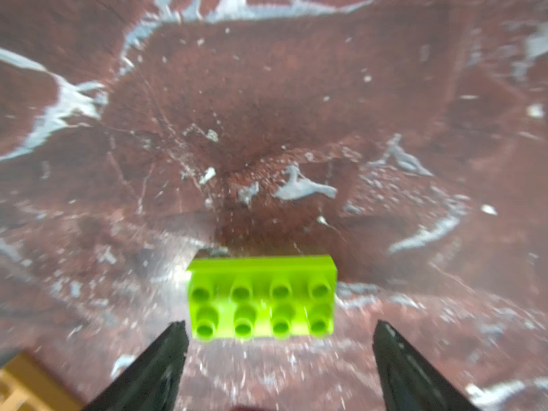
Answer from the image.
(1) how far between the spot at [106, 32] and the lime green oblong brick at [261, 297]
In cm, please. Number only.
Solution: 10.9
(2) How far does the camera sit from the lime green oblong brick at [261, 297] in cm? Number only.
Solution: 9.7
(3) the spot at [472, 22] further than 4 cm from cam
Write 1 for yes and 0 for no.
Solution: 1
(4) How far is the spot at [472, 22] from the spot at [298, 104] in cm? Number only.
Solution: 6.9
(5) How far away from the viewer does the spot at [34, 30] sit in cm? Number only.
Solution: 8.3
(6) Please report the distance between the lens and the spot at [106, 32]. In cm, please. Number only.
Solution: 8.3
